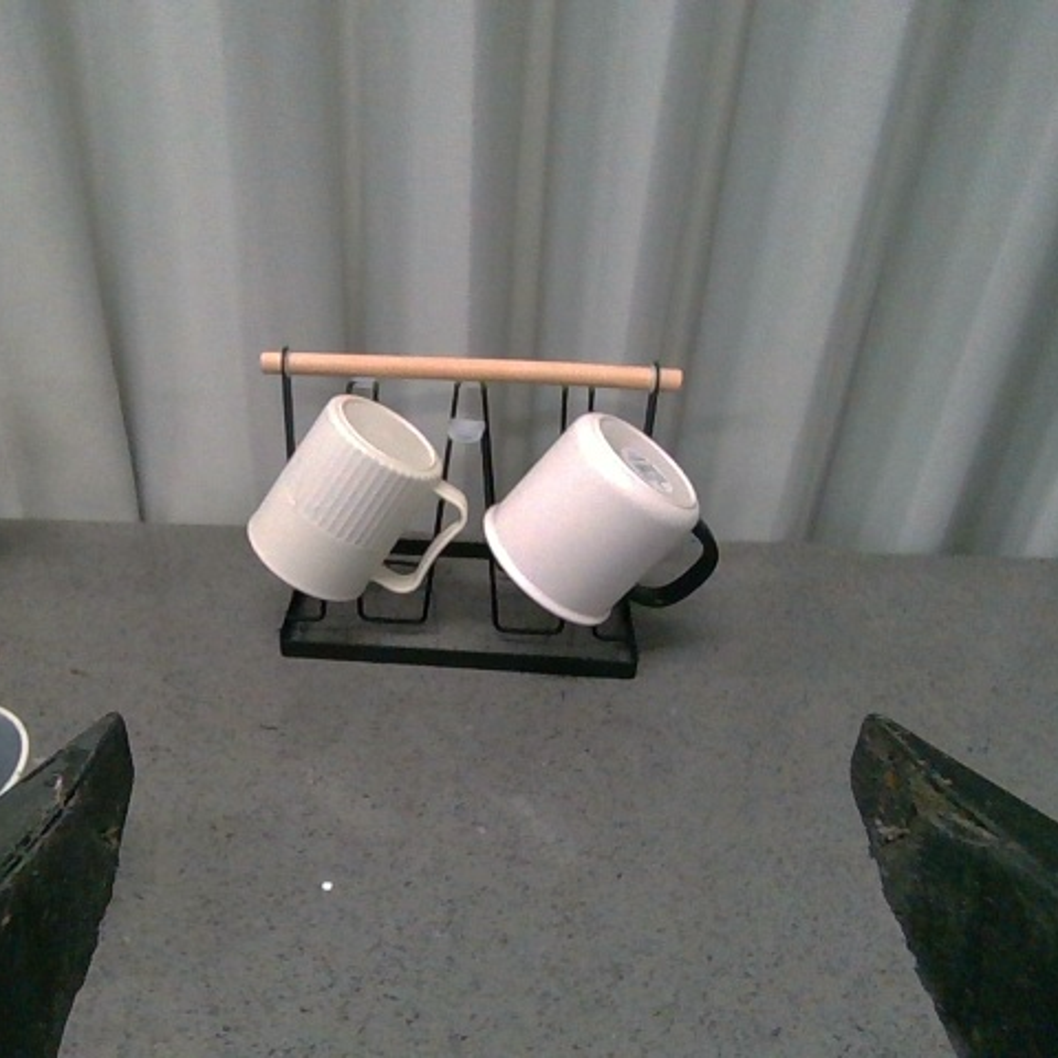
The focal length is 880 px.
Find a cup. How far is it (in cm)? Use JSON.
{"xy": [364, 472], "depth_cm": 47.1}
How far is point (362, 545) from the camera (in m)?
0.497
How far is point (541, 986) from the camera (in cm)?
37.0
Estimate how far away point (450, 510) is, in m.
0.603
